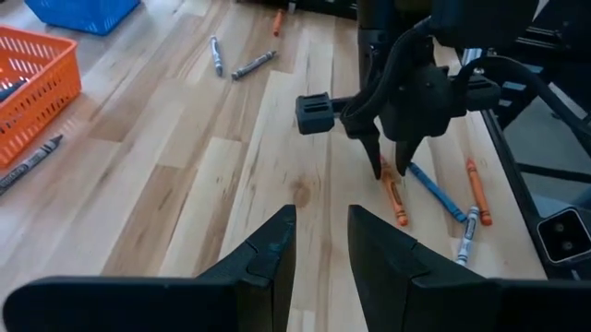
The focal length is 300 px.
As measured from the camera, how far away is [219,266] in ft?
0.207

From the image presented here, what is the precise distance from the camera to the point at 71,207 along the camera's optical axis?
0.267 meters

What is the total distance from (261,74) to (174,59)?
123mm

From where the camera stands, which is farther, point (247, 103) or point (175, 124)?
point (247, 103)

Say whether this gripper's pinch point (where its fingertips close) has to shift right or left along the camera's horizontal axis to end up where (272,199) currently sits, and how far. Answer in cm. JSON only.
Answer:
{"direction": "left", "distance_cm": 3.5}

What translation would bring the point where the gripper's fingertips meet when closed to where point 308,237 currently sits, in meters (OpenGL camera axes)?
(0.001, -0.046, -0.173)

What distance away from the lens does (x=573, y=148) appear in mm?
1860

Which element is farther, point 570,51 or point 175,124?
point 570,51

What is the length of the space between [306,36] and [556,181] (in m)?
1.877

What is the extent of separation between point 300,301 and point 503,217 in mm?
247

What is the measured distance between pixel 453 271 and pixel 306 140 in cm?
30.1

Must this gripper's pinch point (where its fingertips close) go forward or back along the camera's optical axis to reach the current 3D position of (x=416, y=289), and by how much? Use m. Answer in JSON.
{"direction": "back", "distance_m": 0.053}

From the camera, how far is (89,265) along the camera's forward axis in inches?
9.45

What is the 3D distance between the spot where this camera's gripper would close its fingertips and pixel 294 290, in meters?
0.165

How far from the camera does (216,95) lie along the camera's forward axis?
15.08 inches

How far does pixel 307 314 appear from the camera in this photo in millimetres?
241

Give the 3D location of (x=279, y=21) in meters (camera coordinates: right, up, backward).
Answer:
(-0.031, 0.251, -0.508)

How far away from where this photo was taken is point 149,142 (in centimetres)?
32.3

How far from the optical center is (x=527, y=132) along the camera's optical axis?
1.898 m

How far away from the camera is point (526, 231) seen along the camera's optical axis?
32.2 cm

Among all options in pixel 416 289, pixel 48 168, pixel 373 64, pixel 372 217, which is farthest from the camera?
pixel 48 168

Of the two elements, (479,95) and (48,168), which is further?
(48,168)

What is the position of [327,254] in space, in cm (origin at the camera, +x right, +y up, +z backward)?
(2.8, -7.9, -27.5)

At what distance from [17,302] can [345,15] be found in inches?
24.27

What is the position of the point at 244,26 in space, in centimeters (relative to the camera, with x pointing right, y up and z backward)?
(-8.8, 23.7, -49.4)

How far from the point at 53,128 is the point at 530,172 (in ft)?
6.821

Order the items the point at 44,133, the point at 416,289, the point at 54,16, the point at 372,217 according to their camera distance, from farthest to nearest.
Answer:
the point at 54,16, the point at 44,133, the point at 372,217, the point at 416,289
